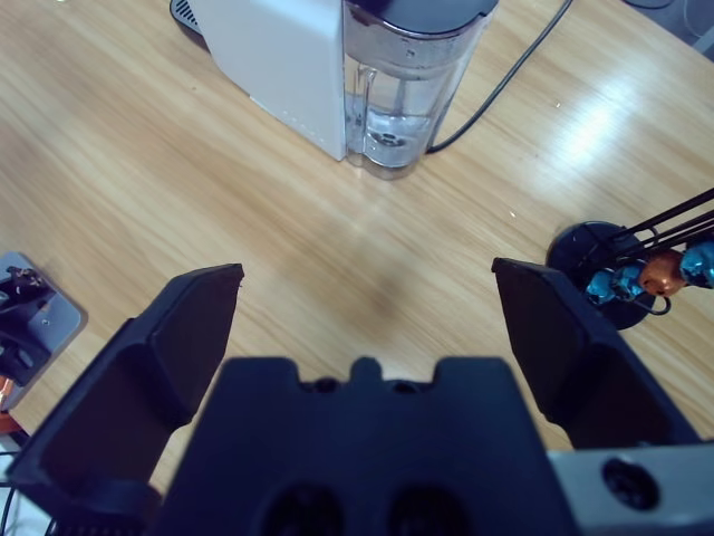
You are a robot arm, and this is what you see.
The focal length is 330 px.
Of the spot at (x=293, y=59) and the spot at (x=63, y=364), the one in front from the camera's view is the spot at (x=293, y=59).
The straight-line distance between the spot at (x=640, y=277) and the spot at (x=296, y=277) is 28.4cm.
Of the spot at (x=640, y=277) and the spot at (x=100, y=25), the more remote from the camera is the spot at (x=100, y=25).
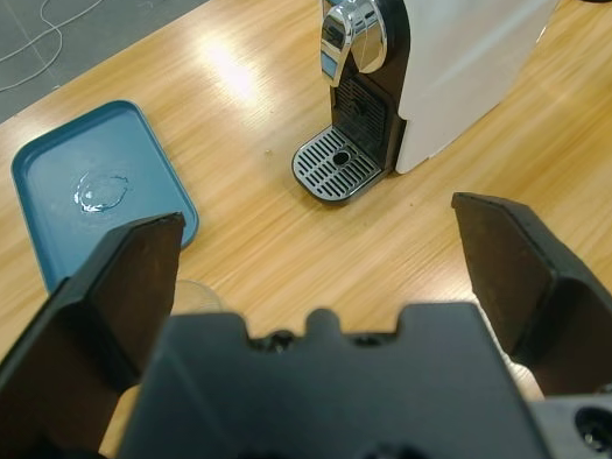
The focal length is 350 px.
Of the spot at (x=450, y=367) and the perforated metal drip grille at (x=338, y=161), the one in front from the camera's view is the spot at (x=450, y=367).
The straight-line distance between the spot at (x=196, y=42) and the perforated metal drip grille at (x=338, y=161) is 30.0cm.
Of the spot at (x=554, y=212) and the spot at (x=585, y=375), the more remote from the camera is the spot at (x=554, y=212).
